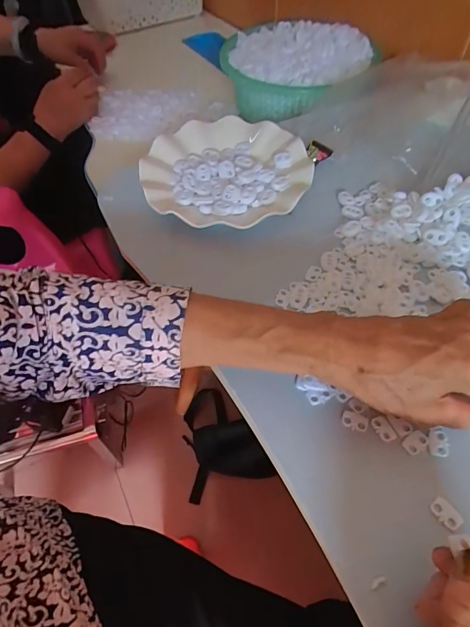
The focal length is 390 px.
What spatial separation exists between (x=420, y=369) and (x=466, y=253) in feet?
0.641

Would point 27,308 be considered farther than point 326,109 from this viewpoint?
No

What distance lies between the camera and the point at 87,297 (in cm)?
26.6

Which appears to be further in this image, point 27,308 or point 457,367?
point 27,308

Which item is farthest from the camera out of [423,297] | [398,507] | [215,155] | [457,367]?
[215,155]

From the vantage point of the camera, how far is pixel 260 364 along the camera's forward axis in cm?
26.5

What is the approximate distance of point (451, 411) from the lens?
9.61 inches

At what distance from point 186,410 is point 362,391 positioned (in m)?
0.850

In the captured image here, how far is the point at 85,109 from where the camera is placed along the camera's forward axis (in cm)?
70.1

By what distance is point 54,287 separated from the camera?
0.266 metres

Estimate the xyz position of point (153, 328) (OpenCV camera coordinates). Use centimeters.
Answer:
(-5.4, 1.0, 26.1)

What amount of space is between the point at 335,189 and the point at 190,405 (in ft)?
2.539

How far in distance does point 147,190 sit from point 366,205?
0.755ft

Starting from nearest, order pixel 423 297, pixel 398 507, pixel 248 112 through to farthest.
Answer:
pixel 398 507
pixel 423 297
pixel 248 112

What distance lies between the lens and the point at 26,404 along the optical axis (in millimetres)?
818

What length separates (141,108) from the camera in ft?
2.255

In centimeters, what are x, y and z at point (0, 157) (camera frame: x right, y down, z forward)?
(-41.4, -27.6, 69.7)

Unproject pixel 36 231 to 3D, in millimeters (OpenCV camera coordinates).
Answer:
(-345, -143, 684)

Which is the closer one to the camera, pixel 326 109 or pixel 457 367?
pixel 457 367

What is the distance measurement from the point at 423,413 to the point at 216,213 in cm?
25.7

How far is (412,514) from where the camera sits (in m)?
0.247

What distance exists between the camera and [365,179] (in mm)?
441

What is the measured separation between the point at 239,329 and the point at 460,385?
0.446ft
